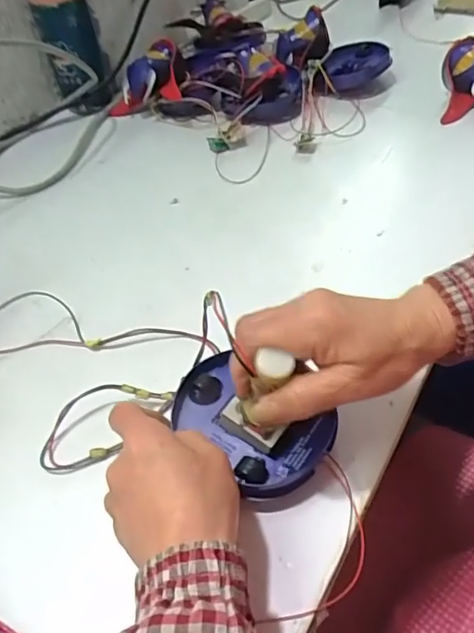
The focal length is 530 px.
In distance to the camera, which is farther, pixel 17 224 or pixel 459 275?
pixel 17 224

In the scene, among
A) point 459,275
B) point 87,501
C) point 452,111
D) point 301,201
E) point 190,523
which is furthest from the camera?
point 452,111

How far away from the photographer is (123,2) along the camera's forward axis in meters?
0.698

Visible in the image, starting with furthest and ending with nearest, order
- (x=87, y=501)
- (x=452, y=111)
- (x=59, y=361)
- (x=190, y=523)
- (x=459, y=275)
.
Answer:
(x=452, y=111), (x=59, y=361), (x=87, y=501), (x=459, y=275), (x=190, y=523)

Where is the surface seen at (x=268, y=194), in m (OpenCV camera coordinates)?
(0.034, -0.130, 0.573)

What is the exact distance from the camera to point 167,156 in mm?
642

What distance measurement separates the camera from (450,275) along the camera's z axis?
1.024 feet

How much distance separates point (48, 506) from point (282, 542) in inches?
6.32

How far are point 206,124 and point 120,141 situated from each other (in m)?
0.109

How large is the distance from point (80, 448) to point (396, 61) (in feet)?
2.222

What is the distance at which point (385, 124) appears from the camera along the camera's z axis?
64.4cm

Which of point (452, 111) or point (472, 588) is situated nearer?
point (472, 588)

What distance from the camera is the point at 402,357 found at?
0.287 meters

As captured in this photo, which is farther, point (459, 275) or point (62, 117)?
point (62, 117)

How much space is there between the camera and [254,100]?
0.662 meters

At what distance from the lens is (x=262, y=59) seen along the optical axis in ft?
2.150

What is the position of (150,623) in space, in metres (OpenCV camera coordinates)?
(-0.035, 0.126, 0.213)

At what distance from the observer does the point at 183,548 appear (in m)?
0.244

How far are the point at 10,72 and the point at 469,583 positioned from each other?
75.8cm

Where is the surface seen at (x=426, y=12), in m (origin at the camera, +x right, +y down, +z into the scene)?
(0.310, -0.493, 0.869)

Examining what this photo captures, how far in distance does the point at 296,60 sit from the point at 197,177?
246mm

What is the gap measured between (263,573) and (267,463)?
6.6 centimetres

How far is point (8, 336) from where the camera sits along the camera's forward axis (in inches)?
18.31
